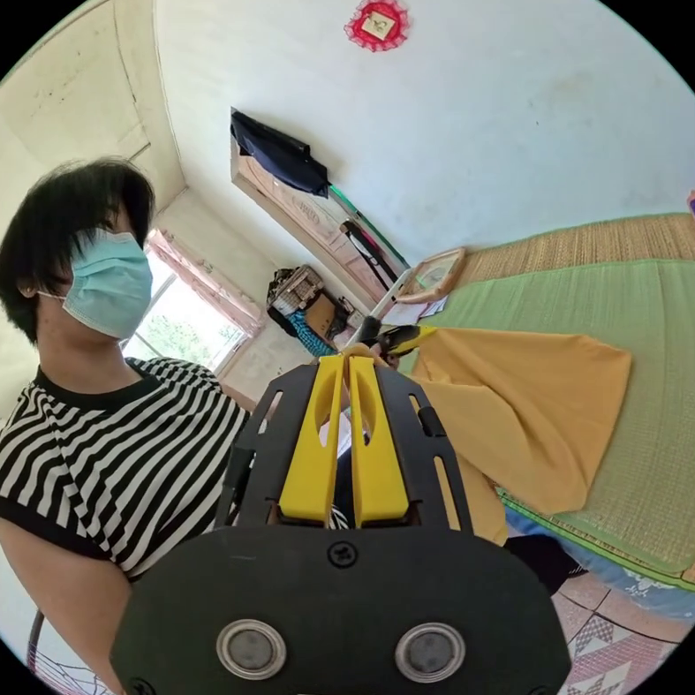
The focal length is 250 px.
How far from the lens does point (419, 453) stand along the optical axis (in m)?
0.071

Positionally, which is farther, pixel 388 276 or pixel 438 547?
pixel 388 276

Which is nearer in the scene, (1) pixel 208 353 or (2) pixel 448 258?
(2) pixel 448 258

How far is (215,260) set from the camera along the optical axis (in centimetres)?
265.5

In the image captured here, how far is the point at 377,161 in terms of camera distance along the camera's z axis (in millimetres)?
946

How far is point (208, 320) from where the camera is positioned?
2797 mm

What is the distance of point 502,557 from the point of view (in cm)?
3.8

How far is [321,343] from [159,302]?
218.7cm

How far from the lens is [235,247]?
2726 millimetres

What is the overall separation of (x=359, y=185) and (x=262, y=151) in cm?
57.9

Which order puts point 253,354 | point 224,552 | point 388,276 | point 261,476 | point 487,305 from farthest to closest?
point 253,354, point 388,276, point 487,305, point 261,476, point 224,552

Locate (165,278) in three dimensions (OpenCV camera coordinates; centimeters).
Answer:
(-230.8, -91.5, 259.6)

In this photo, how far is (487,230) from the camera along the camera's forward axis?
885 millimetres

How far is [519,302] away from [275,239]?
2.322m

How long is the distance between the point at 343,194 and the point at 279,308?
146.4cm

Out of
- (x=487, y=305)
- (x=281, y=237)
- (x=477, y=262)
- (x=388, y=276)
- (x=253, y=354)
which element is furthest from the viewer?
(x=253, y=354)

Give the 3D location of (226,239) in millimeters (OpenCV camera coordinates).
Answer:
(-1470, -1337, 2677)

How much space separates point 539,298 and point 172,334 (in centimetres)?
344.8

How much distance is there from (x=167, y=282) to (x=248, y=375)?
5.341 feet

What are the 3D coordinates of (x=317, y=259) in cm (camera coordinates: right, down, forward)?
(-26.7, -79.4, 214.4)

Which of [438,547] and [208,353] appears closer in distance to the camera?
[438,547]

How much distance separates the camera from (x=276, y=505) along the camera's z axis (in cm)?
5.7

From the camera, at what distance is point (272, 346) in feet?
9.641
